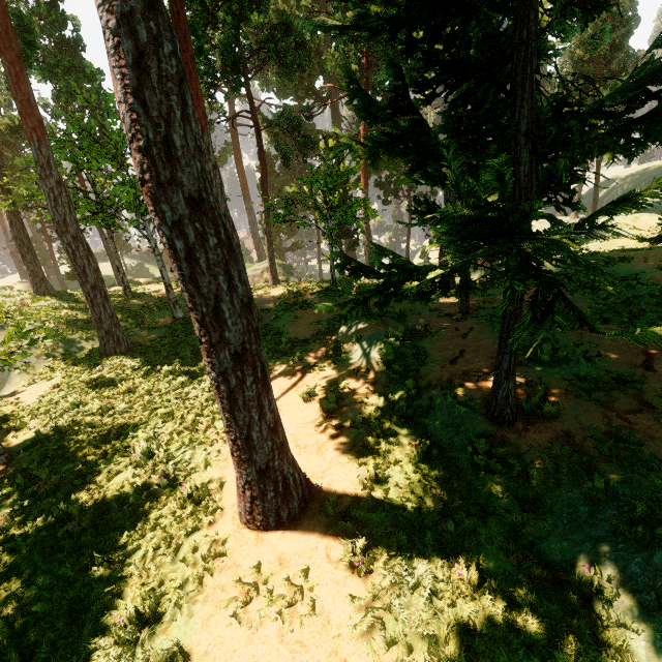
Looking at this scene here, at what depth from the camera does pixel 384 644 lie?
409 cm

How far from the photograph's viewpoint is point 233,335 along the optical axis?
4770mm

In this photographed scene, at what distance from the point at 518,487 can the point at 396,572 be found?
8.46 ft

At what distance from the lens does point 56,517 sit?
7.02 metres

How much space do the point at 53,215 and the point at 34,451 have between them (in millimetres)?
9488

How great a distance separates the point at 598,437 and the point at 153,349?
54.8 feet

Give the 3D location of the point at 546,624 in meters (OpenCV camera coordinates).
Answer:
(2.62, 3.57, 4.03)

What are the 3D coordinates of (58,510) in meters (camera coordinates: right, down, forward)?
(-5.82, 3.83, 7.07)

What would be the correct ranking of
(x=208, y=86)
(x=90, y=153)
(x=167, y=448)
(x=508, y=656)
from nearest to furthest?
1. (x=508, y=656)
2. (x=167, y=448)
3. (x=90, y=153)
4. (x=208, y=86)

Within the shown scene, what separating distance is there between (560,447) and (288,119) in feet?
95.3

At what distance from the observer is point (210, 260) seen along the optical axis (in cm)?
440

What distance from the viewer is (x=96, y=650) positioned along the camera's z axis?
464 cm

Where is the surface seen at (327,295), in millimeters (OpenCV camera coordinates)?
(-203, -1996, 18516)

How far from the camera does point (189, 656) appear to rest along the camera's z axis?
14.5 ft

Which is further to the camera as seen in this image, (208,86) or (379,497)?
(208,86)

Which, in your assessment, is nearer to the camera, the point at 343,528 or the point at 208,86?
the point at 343,528

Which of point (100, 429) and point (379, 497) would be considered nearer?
point (379, 497)

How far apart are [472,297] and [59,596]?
56.7 ft

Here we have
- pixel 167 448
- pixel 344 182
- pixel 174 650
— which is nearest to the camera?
pixel 174 650

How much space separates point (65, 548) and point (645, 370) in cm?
1265

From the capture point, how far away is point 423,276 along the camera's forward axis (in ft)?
19.0

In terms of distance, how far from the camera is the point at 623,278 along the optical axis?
13.4 metres

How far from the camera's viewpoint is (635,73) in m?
3.60
